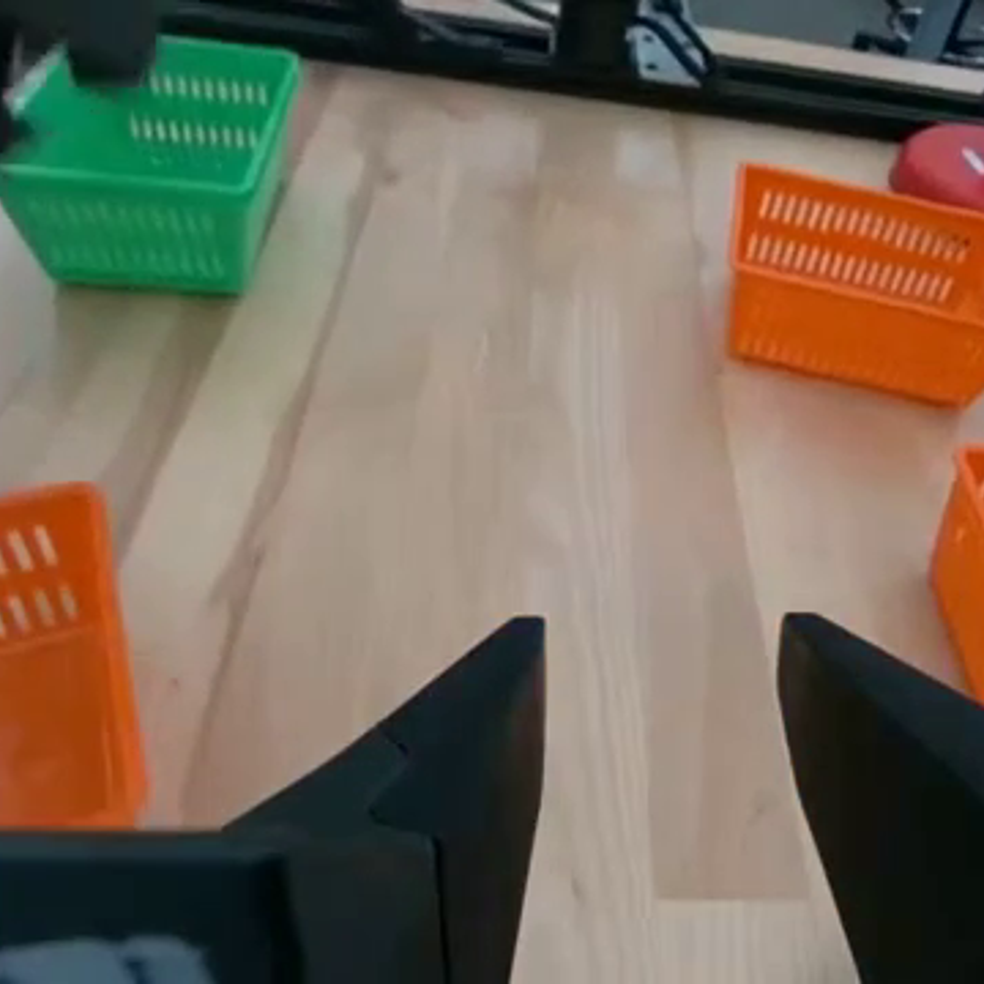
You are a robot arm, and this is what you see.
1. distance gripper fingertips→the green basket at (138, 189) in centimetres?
35.3 cm.
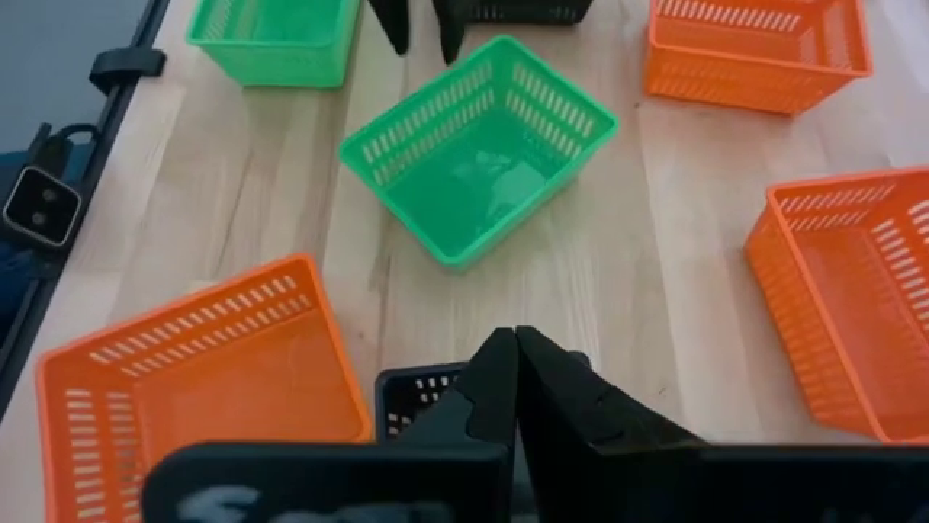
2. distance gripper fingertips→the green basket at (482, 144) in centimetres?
27.5 cm.
